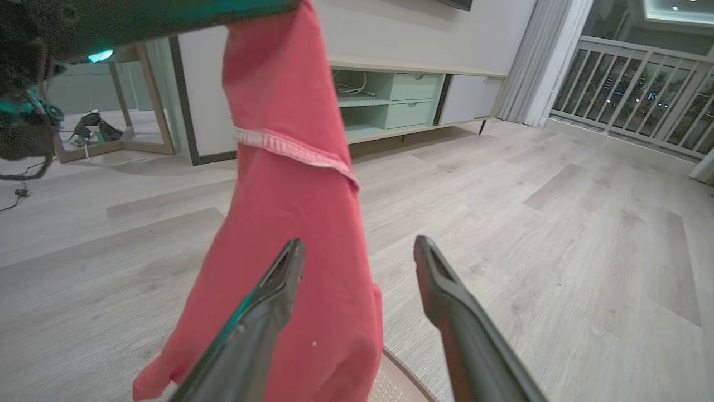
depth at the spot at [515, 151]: 7.6 feet
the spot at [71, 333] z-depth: 2.0 feet
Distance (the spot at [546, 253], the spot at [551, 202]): 2.0 feet
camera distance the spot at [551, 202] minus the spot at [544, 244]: 1.3 feet
